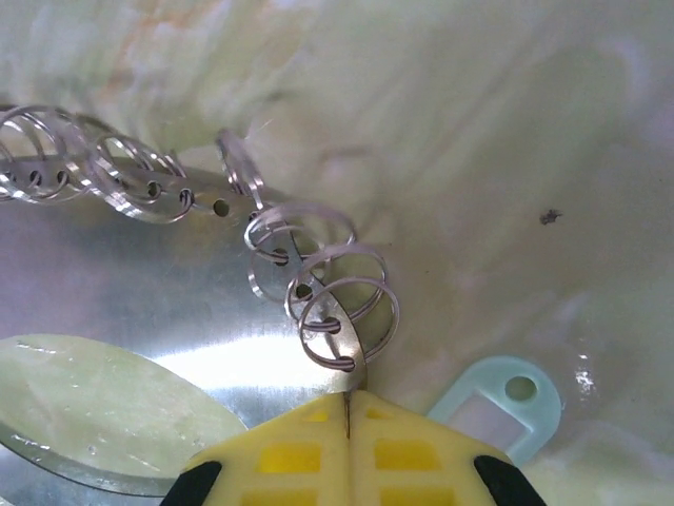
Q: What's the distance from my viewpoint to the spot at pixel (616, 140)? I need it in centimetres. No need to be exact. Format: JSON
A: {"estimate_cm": 7}
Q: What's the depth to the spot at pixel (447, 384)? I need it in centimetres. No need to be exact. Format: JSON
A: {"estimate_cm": 9}
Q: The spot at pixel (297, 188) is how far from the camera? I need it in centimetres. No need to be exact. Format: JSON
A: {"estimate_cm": 9}
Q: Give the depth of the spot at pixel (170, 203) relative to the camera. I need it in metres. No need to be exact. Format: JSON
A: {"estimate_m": 0.10}
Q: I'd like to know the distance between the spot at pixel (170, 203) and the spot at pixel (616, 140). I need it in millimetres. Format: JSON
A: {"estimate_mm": 96}
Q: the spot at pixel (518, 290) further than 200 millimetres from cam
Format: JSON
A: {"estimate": false}
